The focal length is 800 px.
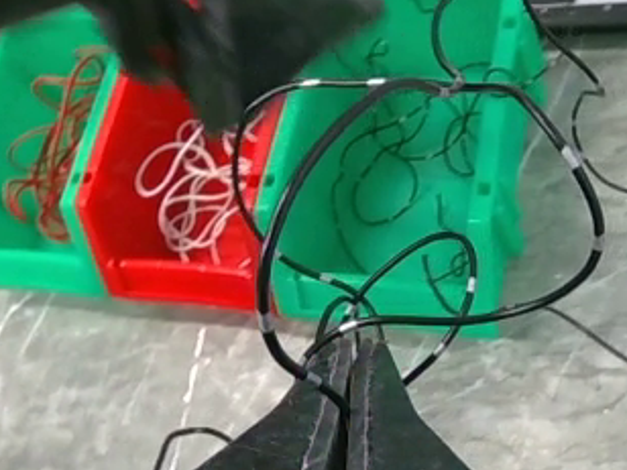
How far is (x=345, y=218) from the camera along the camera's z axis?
1.530 ft

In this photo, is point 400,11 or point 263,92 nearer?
point 263,92

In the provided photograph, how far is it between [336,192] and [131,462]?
20.1 cm

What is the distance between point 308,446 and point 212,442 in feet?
1.255

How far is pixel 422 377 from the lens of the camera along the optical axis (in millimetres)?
418

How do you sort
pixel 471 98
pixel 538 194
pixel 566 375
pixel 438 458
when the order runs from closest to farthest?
pixel 438 458 < pixel 566 375 < pixel 538 194 < pixel 471 98

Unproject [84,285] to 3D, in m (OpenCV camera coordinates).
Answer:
(-0.138, 0.031, 0.500)

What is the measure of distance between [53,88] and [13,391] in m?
0.207

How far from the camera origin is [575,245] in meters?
0.409

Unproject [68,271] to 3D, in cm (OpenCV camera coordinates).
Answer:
(-14.8, 2.3, 50.2)

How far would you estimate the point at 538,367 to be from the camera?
393 millimetres

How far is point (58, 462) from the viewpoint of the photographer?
50.3 cm

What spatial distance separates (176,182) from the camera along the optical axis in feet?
1.689

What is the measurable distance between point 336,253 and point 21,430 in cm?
24.1

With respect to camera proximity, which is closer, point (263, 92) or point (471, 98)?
point (263, 92)

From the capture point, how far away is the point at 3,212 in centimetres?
55.3

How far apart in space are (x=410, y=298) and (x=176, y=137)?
20.8 cm

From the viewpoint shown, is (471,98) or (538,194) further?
(471,98)

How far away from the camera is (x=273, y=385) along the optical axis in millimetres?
457

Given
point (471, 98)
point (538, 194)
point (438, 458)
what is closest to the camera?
point (438, 458)

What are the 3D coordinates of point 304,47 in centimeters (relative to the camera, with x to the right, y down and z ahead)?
(-0.3, -6.6, 28.8)

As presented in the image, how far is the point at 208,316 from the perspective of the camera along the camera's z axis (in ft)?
1.624

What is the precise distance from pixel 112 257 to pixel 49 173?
0.093m
